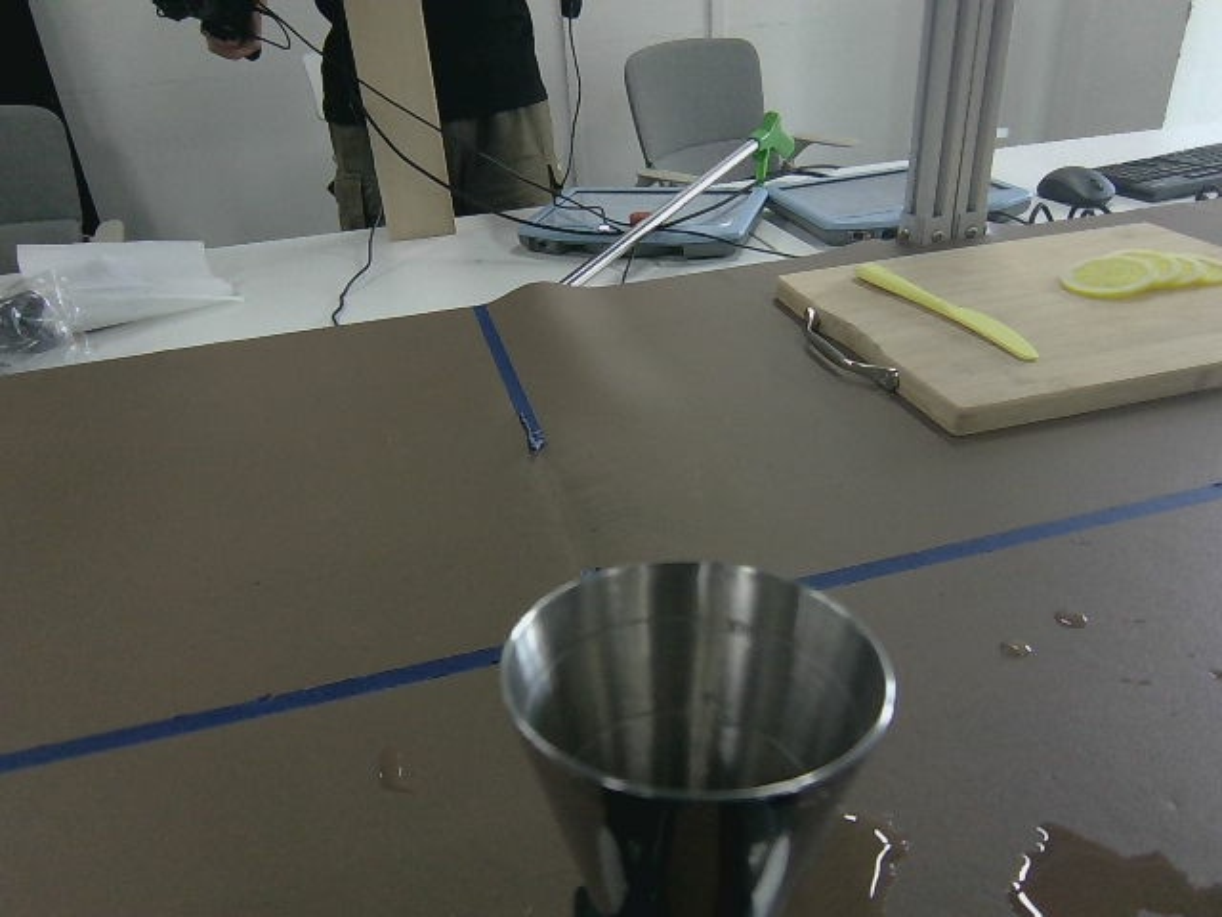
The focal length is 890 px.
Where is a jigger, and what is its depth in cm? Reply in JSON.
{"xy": [718, 746], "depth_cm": 23.2}
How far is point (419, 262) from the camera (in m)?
1.153
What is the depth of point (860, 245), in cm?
75.0
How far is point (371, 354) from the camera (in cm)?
61.8
